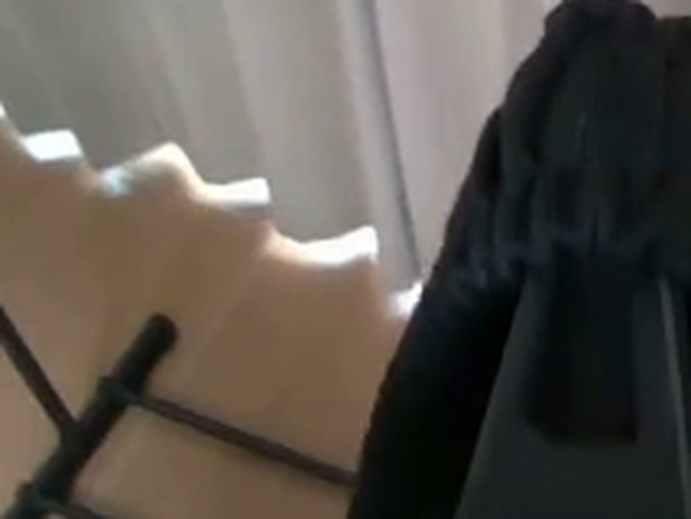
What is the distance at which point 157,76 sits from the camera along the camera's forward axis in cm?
157.2

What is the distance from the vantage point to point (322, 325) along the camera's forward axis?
5.241 feet

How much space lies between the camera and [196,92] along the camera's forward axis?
60.92 inches

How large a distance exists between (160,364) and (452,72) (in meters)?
0.653

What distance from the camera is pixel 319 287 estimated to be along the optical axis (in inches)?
64.50

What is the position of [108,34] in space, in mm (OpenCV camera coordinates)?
(-319, -317, 1556)

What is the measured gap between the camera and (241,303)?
1639 mm

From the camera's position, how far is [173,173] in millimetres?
1801

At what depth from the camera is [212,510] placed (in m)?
1.454

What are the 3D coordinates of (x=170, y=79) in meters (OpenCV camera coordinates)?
(-0.237, -0.256, 1.562)

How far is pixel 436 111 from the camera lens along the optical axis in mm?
1238

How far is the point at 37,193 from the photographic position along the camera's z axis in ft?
5.995

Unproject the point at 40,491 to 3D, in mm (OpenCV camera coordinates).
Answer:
(-366, 285, 1478)
